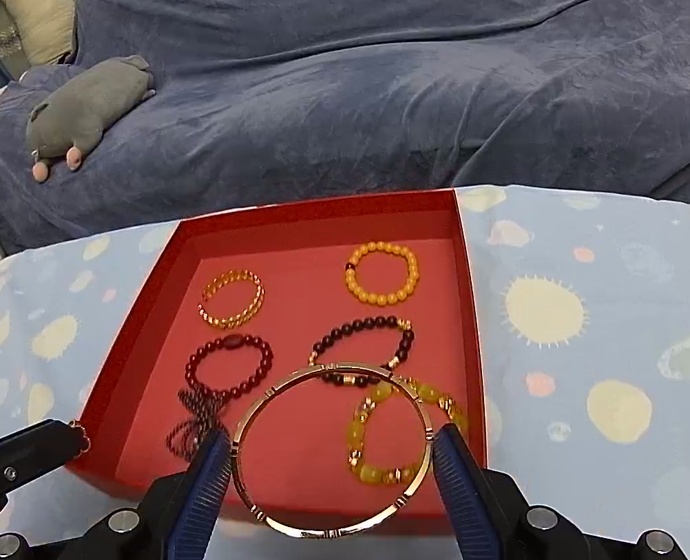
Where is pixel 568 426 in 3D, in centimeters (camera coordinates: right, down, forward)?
(13.4, 8.3, 21.8)

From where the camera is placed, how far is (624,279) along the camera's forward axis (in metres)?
0.29

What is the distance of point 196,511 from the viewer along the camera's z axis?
0.08 metres

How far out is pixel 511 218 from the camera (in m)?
0.36

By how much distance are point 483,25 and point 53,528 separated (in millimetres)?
1227

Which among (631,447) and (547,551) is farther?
(631,447)

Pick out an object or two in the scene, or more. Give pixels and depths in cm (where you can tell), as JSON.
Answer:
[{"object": "rose-gold bangle", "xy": [333, 450]}, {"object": "red tray", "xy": [471, 309], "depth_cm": 23.7}, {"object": "planet-print tablecloth", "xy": [674, 350], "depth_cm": 23.4}]

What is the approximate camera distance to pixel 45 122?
0.84 m

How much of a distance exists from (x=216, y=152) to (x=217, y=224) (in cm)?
52.7

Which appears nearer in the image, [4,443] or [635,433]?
[4,443]

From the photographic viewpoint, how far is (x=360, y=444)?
0.772ft

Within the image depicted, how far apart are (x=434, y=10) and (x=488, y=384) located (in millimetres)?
1039

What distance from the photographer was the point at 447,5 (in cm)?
92.1

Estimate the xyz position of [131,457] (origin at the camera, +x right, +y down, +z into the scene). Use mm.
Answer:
(-149, 120, 253)

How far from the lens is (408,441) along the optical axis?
0.23m

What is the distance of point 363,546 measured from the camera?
7.59 inches

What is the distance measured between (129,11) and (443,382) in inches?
60.82

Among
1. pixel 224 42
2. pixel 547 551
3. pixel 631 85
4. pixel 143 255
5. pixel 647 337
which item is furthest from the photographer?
pixel 224 42
